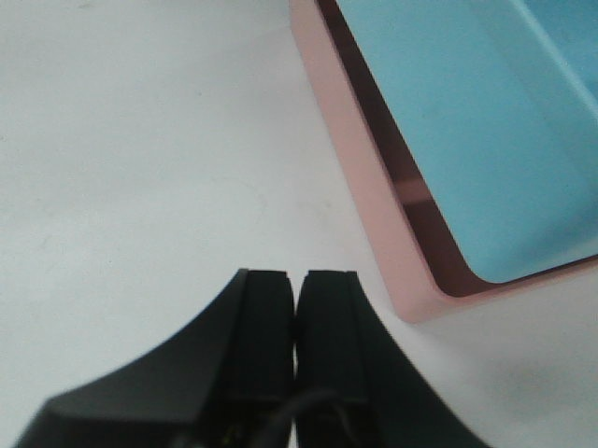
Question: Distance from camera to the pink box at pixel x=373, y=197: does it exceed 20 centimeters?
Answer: Yes.

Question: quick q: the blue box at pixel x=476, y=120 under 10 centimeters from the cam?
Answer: No.

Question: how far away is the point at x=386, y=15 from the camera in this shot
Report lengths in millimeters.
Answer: About 246 millimeters.

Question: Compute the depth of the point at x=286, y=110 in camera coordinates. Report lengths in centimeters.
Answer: About 40.3 centimeters.

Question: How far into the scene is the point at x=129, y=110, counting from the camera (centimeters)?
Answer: About 39.9 centimeters.

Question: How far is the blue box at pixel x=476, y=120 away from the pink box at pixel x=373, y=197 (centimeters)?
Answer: About 11.9 centimeters.

